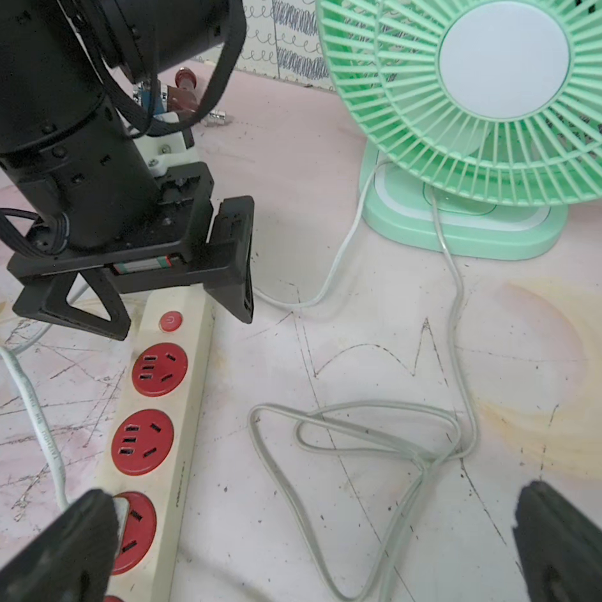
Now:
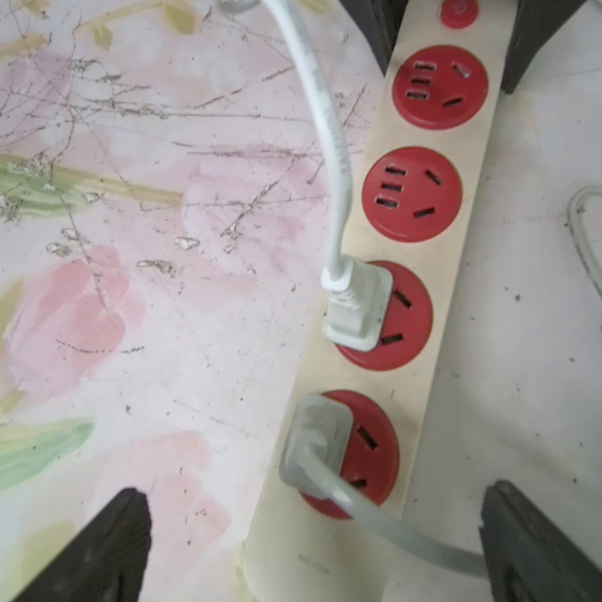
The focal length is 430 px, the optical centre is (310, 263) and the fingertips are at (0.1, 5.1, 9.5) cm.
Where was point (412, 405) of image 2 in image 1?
[144, 590]
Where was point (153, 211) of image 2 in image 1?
out of view
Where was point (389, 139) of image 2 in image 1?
[130, 408]
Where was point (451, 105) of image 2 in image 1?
[166, 379]
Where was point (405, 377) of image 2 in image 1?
[139, 572]
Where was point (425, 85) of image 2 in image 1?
[150, 369]
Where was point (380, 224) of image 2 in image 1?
[122, 467]
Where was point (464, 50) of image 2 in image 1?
[174, 344]
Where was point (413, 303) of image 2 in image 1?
[143, 516]
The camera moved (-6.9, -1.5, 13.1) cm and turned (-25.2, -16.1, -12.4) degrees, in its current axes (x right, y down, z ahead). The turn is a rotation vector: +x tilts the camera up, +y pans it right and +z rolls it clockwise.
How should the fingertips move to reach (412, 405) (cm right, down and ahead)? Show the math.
In image 1: (144, 590)
Lens distortion: small
With the camera's turn undone = (144, 590) rotated by (25.2, 16.1, 12.4) degrees = (257, 324)
Disparity in x = 257 − 412 = -155 px
Pixels from centre = 257 − 310 = -53 px
Depth = (focal length × move right − pixels from centre × move ahead) ÷ disparity = (430 × (-6.9) − (-53) × 13.1) ÷ (-155) = (-2967 − (-694.3)) ÷ (-155) = -2272.7 ÷ (-155) = 14.7 cm
Right of the camera ≈ 3.5 cm
Down from the camera ≈ 4.5 cm
From the fingertips = (right, down, depth) − fingertips = (3.5, 4.5, 14.7) − (0.1, 5.1, 9.5) = (3.4, -0.6, 5.2) cm
Would closing now pinch that exact spot? no
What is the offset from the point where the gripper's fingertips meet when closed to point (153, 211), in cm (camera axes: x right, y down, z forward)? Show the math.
In image 1: out of view, so can't triangulate
Depth ≈ 21.8 cm
Right of the camera = (x − centre x) × depth ÷ focal length = (153 − 310) × 21.8 ÷ 430 = -8.0 cm
Down from the camera = (y − centre y) × depth ÷ focal length = (211 − 263) × 21.8 ÷ 430 = -2.6 cm
From the fingertips = (right, down, depth) − fingertips = (-8.0, -2.6, 21.8) − (0.1, 5.1, 9.5) = (-8.1, -7.7, 12.3) cm
Would closing now pinch that exact spot? no
